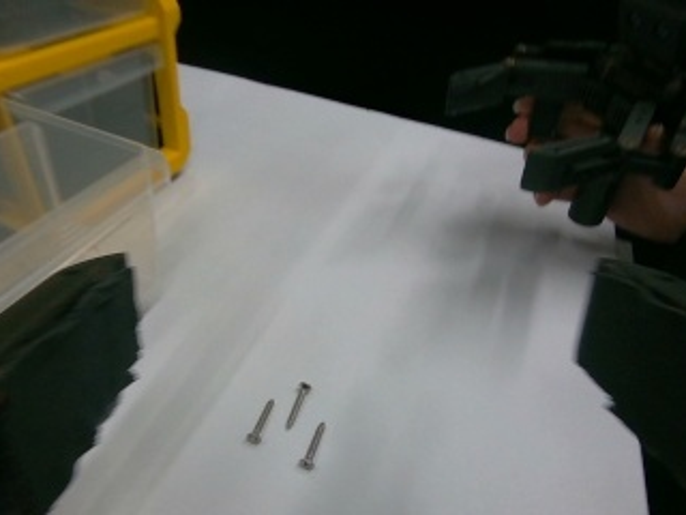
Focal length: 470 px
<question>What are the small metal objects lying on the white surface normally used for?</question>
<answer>Fastening things together</answer>
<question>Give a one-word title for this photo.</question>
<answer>Workbench</answer>
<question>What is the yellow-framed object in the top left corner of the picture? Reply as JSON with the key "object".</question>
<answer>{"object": "storage drawer unit"}</answer>
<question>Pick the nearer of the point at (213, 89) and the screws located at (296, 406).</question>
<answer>screws located at (296, 406)</answer>
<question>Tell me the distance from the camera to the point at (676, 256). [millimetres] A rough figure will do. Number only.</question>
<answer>326</answer>
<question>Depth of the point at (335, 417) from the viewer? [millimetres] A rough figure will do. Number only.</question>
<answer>231</answer>
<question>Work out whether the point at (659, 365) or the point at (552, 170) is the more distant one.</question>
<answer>point at (552, 170)</answer>
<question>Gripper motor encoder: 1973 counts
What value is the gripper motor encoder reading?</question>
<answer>1973 counts</answer>
